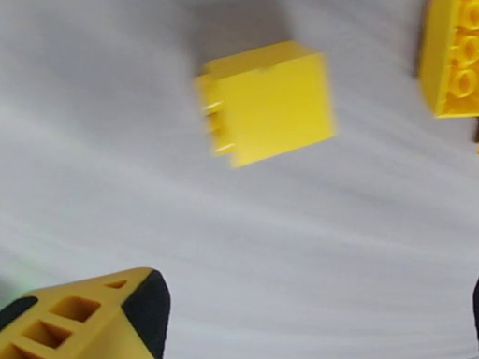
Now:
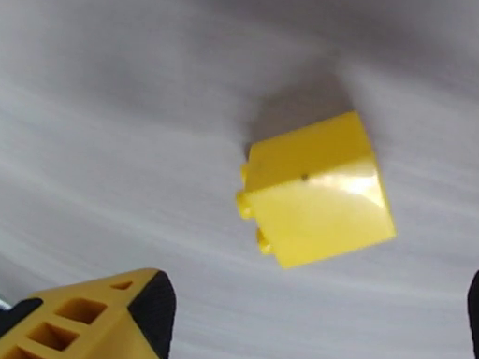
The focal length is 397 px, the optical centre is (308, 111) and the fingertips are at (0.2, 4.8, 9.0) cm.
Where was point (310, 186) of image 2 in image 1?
[270, 75]
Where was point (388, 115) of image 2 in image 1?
[318, 45]
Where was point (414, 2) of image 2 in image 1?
out of view
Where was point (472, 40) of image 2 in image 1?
out of view
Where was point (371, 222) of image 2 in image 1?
[315, 119]
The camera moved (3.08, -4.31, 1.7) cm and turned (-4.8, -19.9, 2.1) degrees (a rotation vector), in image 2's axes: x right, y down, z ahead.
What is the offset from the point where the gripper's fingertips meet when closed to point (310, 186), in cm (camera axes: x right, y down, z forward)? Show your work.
Match in image 1: (270, 75)
Lens distortion: small
Without the rotation = (270, 75) rotated by (4.8, 19.9, -2.1) degrees = (409, 38)
Parallax in y = 38 − 186 = -148 px
Pixels from centre = 38 − 111 = -73 px
Depth = (focal length × move down − pixels from centre × move ahead) / parallax = (397 × (-4.31) − (-73) × 1.7) / (-148) = (-1711.07 − (-124.1)) / (-148) = -1586.97 / (-148) = 10.7 cm
Right of the camera = (x − centre x) × depth / focal length = (310 − 308) × 10.7 / 397 = 0.1 cm
Down from the camera = (y − centre y) × depth / focal length = (186 − 111) × 10.7 / 397 = 2.0 cm
From the fingertips = (right, down, depth) − fingertips = (0.1, 2.0, 10.7) − (0.2, 4.8, 9.0) = (-0.1, -2.8, 1.7) cm
Is that point where the fingertips would close? no
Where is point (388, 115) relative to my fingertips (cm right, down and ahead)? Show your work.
Match in image 1: (318, 45)
Lens distortion: small
Without the rotation = (318, 45) rotated by (4.8, 19.9, -2.1) degrees = (461, 1)
Parallax in y = 1 − 115 = -114 px
Pixels from centre = 1 − 111 = -110 px
Depth = (focal length × move down − pixels from centre × move ahead) / parallax = (397 × (-4.31) − (-110) × 1.7) / (-114) = (-1711.07 − (-187)) / (-114) = -1524.07 / (-114) = 13.4 cm
Right of the camera = (x − centre x) × depth / focal length = (388 − 308) × 13.4 / 397 = 2.7 cm
Down from the camera = (y − centre y) × depth / focal length = (115 − 111) × 13.4 / 397 = 0.1 cm
From the fingertips = (right, down, depth) − fingertips = (2.7, 0.1, 13.4) − (0.2, 4.8, 9.0) = (2.5, -4.7, 4.4) cm
Is that point where the fingertips would close? no
